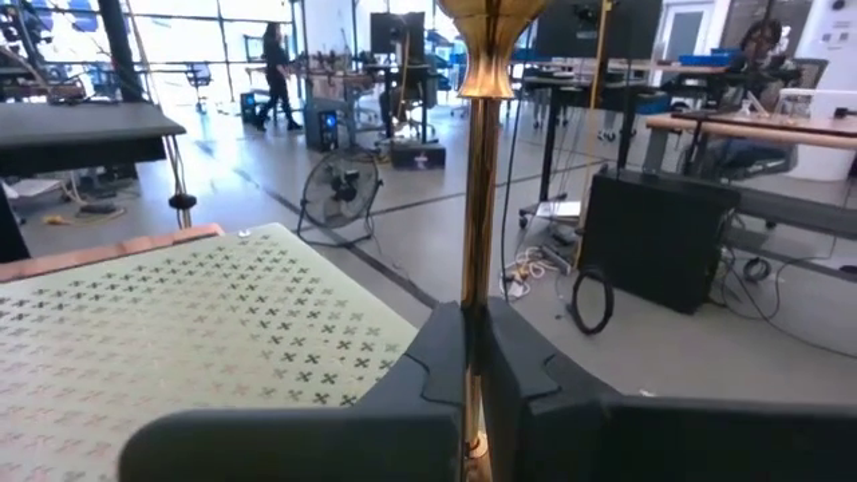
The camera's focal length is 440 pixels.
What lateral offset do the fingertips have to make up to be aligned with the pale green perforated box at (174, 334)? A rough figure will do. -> left 14cm
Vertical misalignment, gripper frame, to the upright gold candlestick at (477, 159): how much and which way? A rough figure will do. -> up 4cm
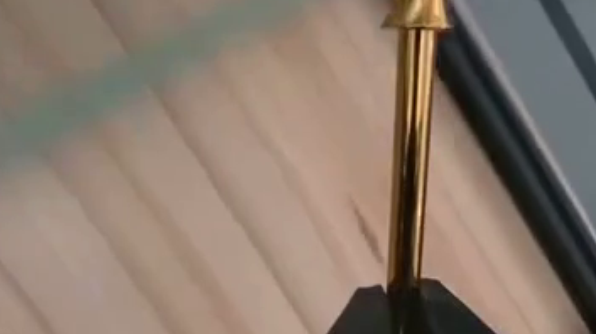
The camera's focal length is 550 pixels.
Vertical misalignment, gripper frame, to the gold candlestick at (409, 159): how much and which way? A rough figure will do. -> up 3cm
